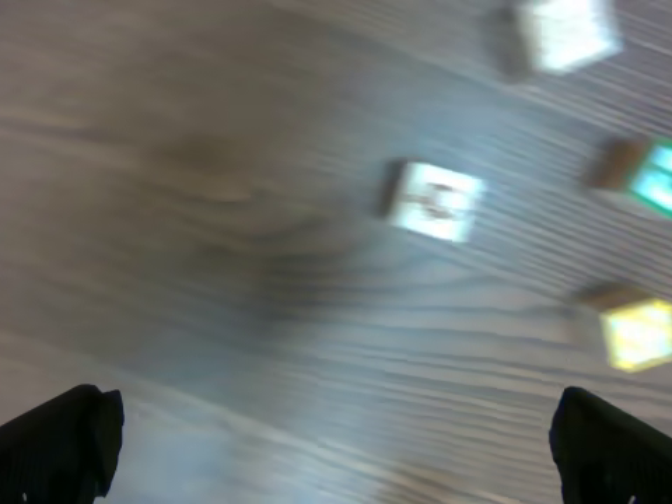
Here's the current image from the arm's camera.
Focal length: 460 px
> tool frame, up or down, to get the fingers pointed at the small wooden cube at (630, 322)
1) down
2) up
1
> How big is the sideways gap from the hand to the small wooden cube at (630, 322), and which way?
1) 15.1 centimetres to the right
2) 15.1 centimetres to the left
1
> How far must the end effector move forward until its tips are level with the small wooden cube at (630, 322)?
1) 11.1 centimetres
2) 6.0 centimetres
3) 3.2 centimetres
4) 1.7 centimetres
1
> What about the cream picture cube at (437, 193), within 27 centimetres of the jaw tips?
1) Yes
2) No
1
